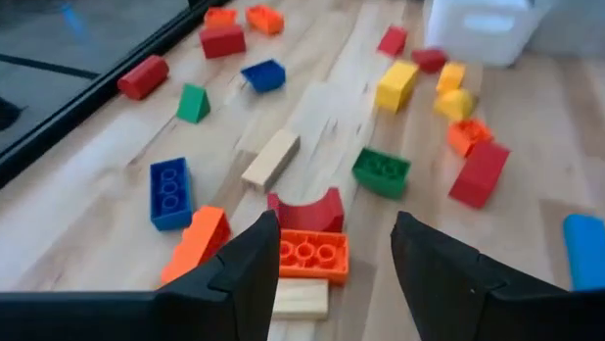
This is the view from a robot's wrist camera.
Depth of point (94, 14) from the viewer?
259.4 cm.
Depth estimate for point (479, 32), please.
41.1 cm.
I need to know: is point (165, 84) over 21 cm from the camera? (yes/no)
Yes.
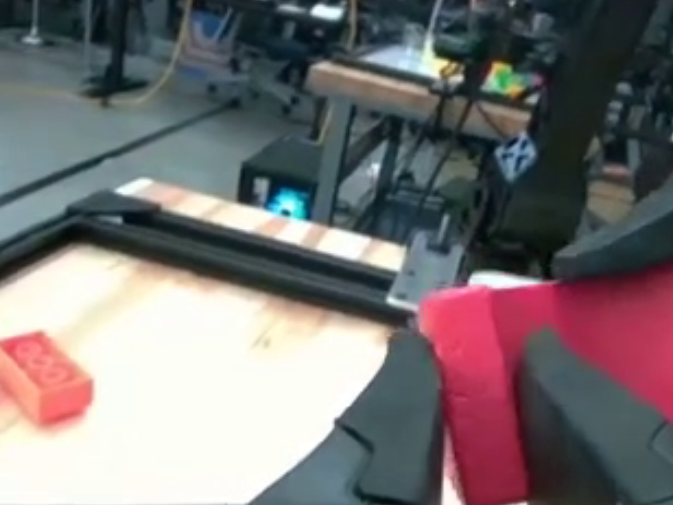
Depth of point (213, 248) from the viewer?
64.1 cm.
Depth estimate for point (669, 477), please.
6.0 cm.
I need to know: is point (488, 302) over 5 cm from the camera? (yes/no)
Yes.
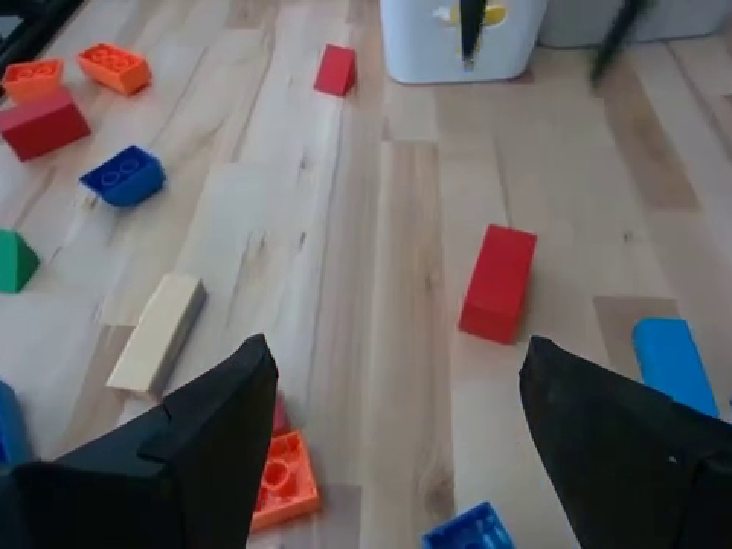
Depth of point (580, 430) from the viewer?
8.2 cm.
Depth estimate for point (43, 319), please.
29.5 cm.
I need to know: is point (3, 333) over 40 cm from the camera? (yes/no)
No.
